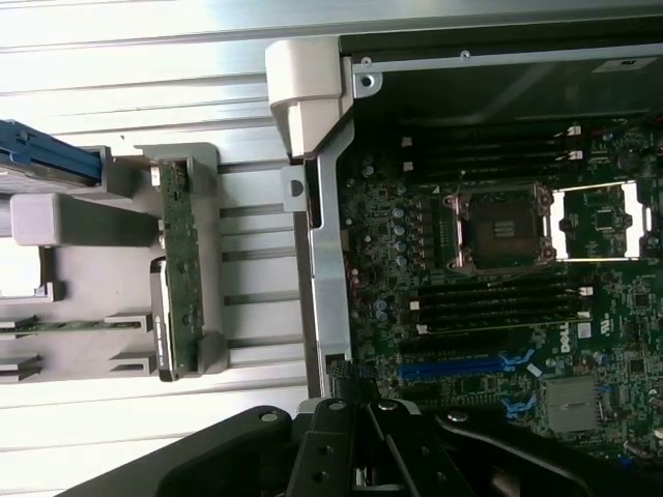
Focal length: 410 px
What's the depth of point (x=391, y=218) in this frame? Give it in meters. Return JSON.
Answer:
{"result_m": 0.352}
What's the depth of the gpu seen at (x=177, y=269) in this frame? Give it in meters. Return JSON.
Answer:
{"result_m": 0.302}
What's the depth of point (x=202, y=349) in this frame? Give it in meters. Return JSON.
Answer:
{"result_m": 0.330}
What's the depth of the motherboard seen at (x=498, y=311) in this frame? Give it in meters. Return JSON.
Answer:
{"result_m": 0.351}
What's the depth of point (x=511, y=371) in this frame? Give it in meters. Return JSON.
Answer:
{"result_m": 0.344}
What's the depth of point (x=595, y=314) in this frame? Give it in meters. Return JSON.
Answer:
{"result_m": 0.358}
